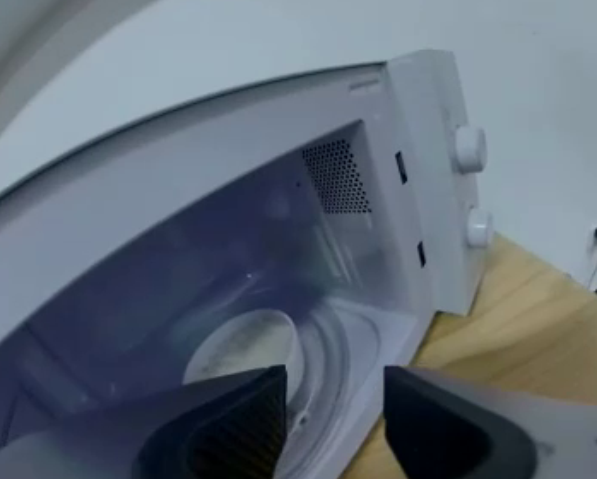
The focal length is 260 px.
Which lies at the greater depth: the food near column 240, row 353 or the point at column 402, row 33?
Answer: point at column 402, row 33
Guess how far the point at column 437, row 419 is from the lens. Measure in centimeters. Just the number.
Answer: 6
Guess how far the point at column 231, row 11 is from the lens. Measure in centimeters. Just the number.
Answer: 40
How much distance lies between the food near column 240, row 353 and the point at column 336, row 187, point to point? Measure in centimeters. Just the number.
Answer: 15
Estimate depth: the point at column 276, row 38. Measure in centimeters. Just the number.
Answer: 42
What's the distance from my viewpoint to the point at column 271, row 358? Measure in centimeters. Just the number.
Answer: 19
